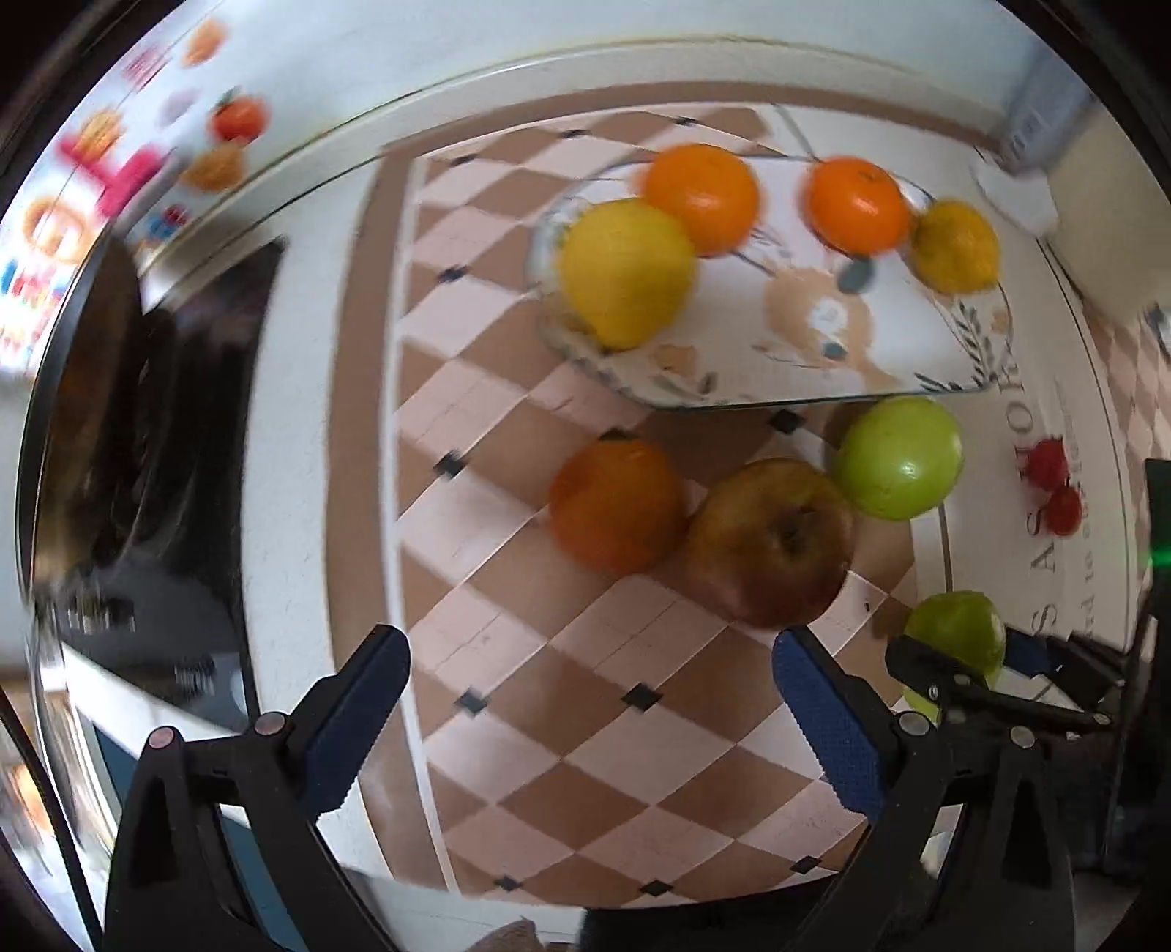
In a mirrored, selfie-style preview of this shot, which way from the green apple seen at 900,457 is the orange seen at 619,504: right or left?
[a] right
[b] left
a
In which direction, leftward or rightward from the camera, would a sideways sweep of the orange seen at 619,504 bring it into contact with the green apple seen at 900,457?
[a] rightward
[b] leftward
a
